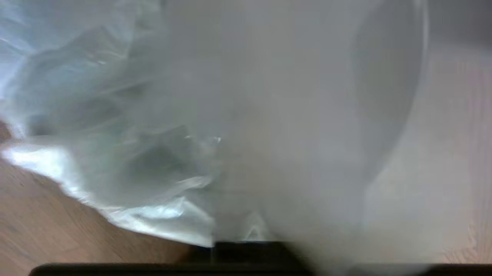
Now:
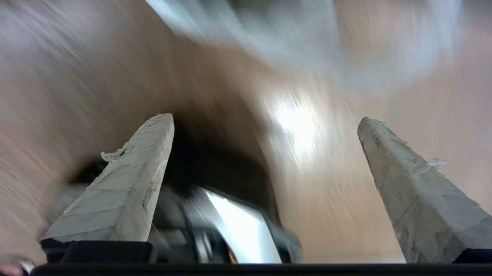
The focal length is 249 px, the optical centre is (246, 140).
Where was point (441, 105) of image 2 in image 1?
out of view
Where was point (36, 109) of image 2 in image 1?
[89, 235]
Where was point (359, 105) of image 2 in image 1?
[425, 174]
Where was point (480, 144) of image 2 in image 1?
out of view
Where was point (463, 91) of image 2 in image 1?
out of view
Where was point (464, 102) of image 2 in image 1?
out of view
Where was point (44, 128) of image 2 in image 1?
[98, 250]
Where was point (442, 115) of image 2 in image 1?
out of view
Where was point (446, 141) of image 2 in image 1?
out of view
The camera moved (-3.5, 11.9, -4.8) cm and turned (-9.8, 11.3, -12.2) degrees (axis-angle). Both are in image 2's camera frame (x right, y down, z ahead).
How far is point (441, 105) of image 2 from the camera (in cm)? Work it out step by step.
Match in image 1: out of view, so can't triangulate
Depth by eye ≈ 56.5 cm
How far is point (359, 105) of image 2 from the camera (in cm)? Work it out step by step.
Match in image 1: (425, 174)
Lens distortion: small
Without the rotation = (425, 174) rotated by (9.8, -11.3, 12.2) degrees = (352, 158)
Disparity in y = 158 − 105 = 53 px
Pixels from centre = 158 − 140 = 18 px
Depth = (focal length × move down − pixels from centre × move ahead) / disparity = (249 × 11.9 − 18 × (-4.8)) / 53 = (2963.1 − (-86.4)) / 53 = 3049.5 / 53 = 57.5 cm
